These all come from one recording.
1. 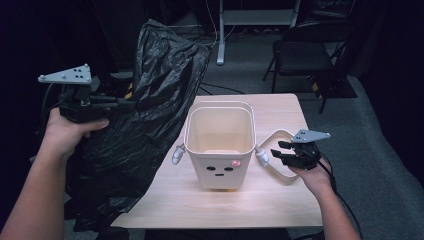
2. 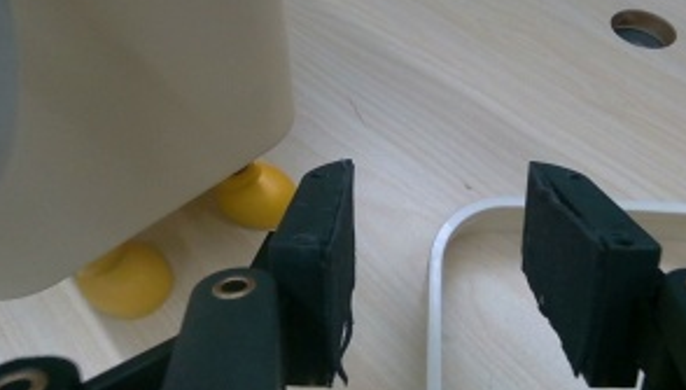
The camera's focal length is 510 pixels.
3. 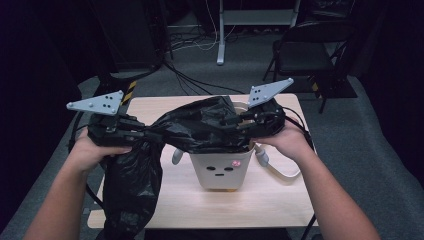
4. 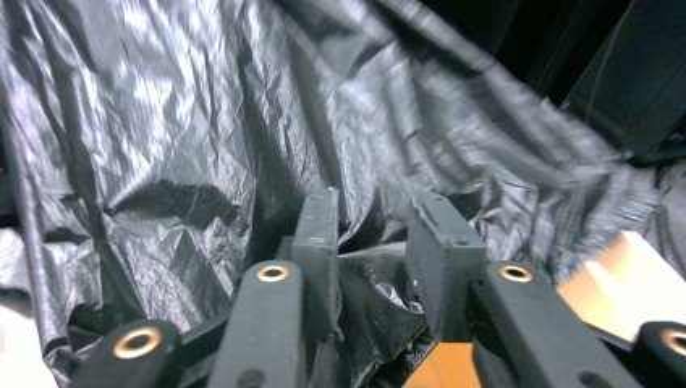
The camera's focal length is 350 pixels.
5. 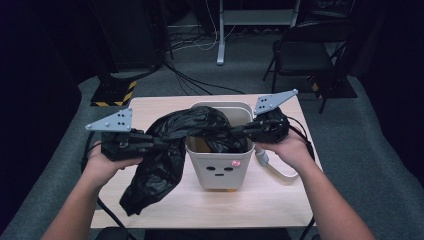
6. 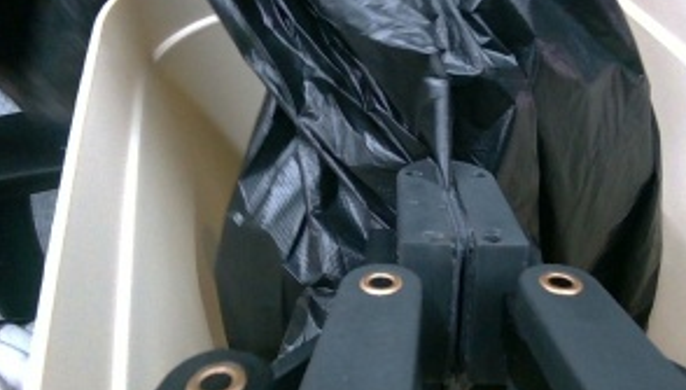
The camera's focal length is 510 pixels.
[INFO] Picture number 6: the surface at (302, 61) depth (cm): 15
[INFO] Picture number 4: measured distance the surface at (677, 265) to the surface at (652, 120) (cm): 60
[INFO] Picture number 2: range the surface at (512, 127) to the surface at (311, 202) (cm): 25
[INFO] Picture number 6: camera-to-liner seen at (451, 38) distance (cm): 14
